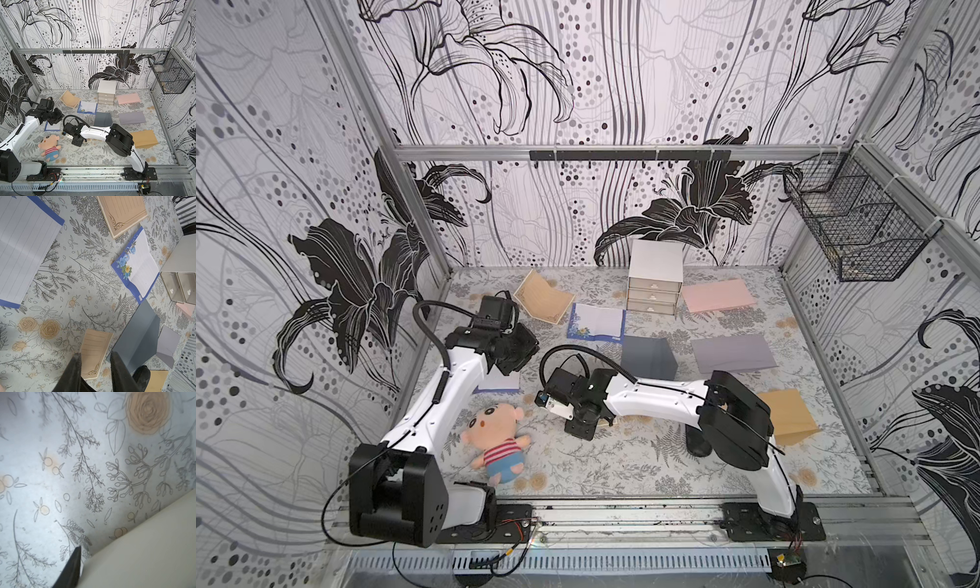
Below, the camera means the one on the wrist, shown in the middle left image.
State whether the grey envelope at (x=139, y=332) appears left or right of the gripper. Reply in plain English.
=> right
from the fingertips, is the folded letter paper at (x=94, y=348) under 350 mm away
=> Yes
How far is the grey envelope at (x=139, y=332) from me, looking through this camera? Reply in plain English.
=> Close to 376 mm.
